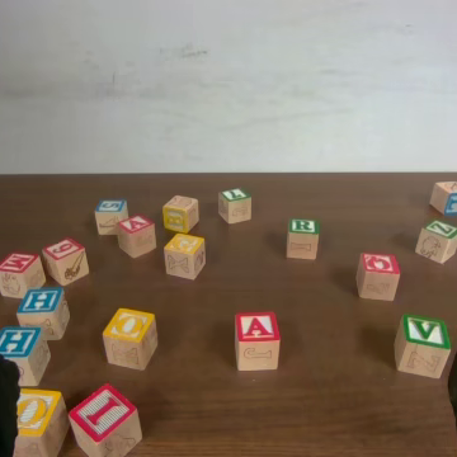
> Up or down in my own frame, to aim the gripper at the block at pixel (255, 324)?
down
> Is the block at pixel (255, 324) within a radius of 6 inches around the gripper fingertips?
no
